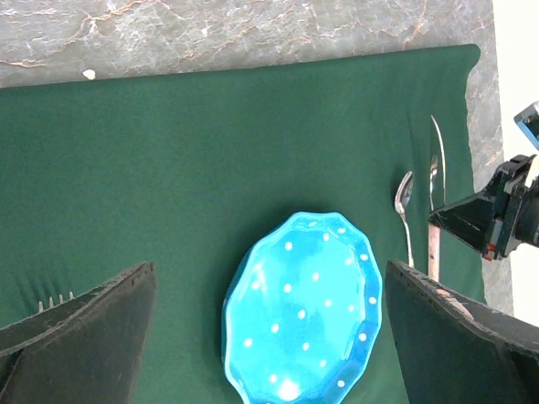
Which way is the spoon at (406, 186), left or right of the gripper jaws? Right.
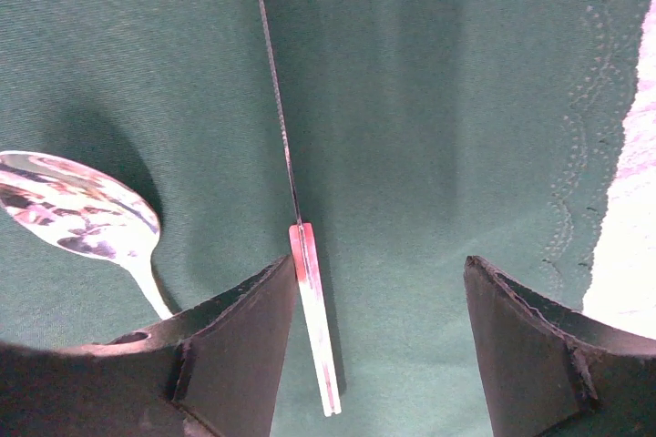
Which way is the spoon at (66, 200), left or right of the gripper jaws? Left.
